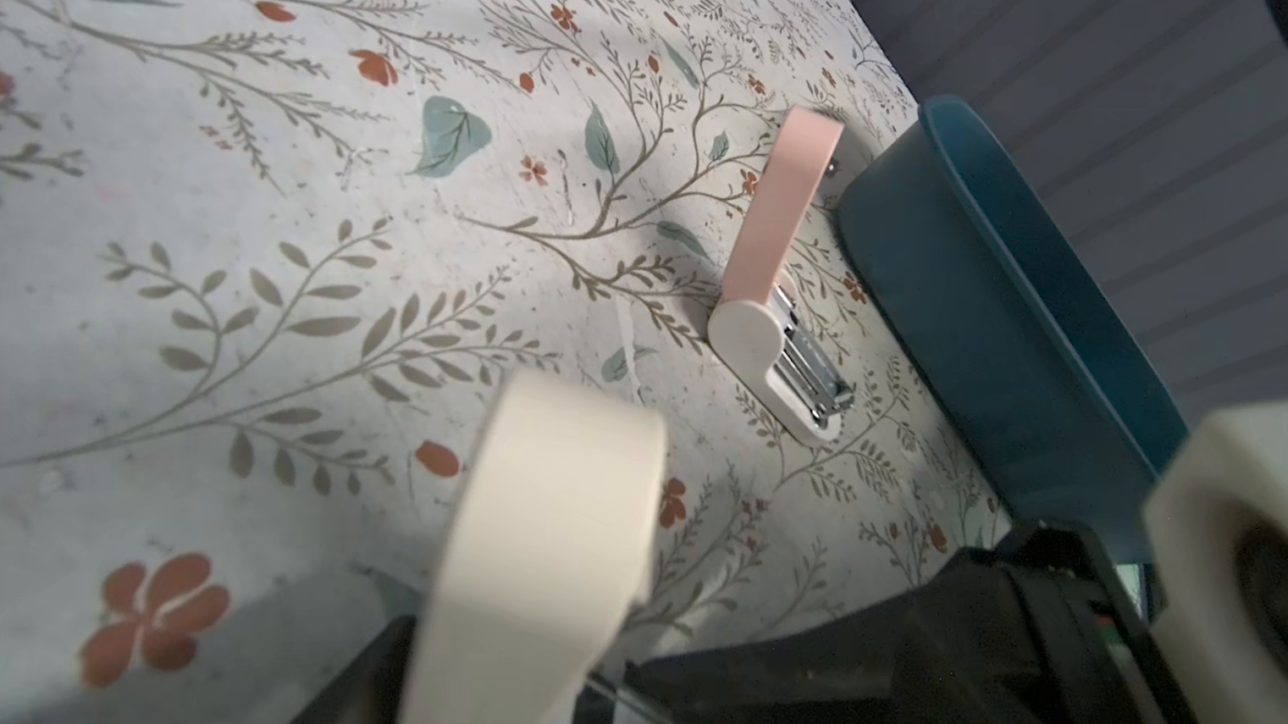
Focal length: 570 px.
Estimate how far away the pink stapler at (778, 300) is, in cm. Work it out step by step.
Actual size ≈ 9.1 cm
Endpoints: (772, 147), (783, 423)
Size in pixels = √((783 - 772)² + (423 - 147)²) = 276 px
Depth = focal length · actual size / size in pixels = 570 · 9.1 / 276 = 18.8 cm
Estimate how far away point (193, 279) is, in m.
0.108
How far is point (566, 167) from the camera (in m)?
0.192
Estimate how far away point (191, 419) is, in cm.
9.8
